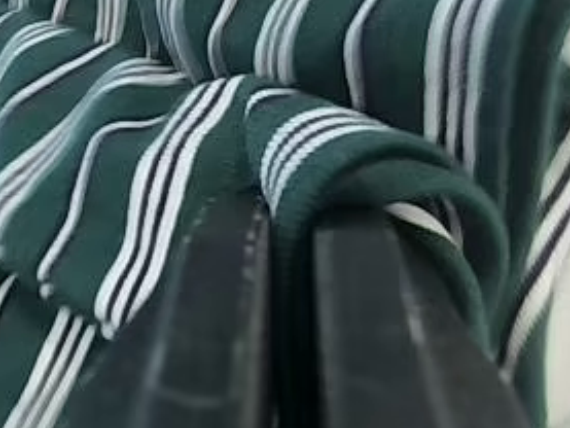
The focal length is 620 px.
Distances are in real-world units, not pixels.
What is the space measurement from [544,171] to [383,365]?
5.7cm

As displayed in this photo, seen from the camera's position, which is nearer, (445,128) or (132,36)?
(445,128)

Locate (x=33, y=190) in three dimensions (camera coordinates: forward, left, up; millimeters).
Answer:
(134, 54, 5)

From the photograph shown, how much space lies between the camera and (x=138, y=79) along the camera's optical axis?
5.65 inches

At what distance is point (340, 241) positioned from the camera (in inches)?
2.80

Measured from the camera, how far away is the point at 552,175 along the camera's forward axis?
0.339ft

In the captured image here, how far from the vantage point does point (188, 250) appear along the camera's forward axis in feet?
0.221

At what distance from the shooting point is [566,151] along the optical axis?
10.3 cm

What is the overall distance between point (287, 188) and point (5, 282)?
0.088 metres

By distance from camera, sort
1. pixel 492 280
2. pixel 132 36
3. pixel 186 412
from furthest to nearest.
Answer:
1. pixel 132 36
2. pixel 492 280
3. pixel 186 412

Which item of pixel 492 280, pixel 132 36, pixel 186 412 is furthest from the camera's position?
pixel 132 36

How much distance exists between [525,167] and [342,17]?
0.041 meters

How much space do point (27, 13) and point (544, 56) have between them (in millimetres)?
151

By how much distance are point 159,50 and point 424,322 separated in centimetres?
11.0

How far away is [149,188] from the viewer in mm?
115

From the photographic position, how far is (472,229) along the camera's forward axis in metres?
0.088

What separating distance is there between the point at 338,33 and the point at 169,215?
0.044 m

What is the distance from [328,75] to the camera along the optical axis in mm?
111

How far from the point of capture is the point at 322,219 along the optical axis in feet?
0.247

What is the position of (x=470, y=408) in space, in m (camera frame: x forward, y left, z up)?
(0.058, -0.017, -0.018)

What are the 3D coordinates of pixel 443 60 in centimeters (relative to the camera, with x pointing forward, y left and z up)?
(9.9, -2.5, 2.4)

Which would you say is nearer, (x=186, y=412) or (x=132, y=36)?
(x=186, y=412)
